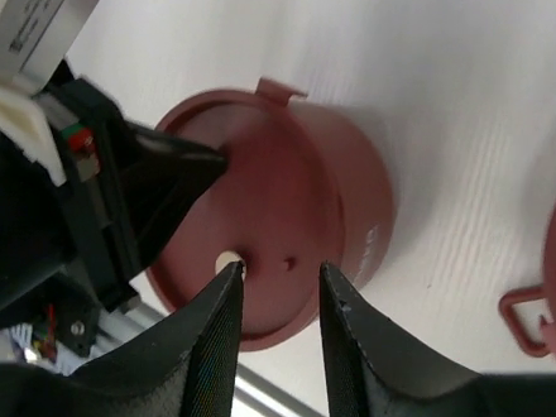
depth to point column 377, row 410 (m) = 0.06
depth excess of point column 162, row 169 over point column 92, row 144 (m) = 0.06
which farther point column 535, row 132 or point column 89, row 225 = point column 535, row 132
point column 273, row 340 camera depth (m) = 0.26
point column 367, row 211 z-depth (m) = 0.26
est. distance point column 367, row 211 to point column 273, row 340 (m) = 0.08
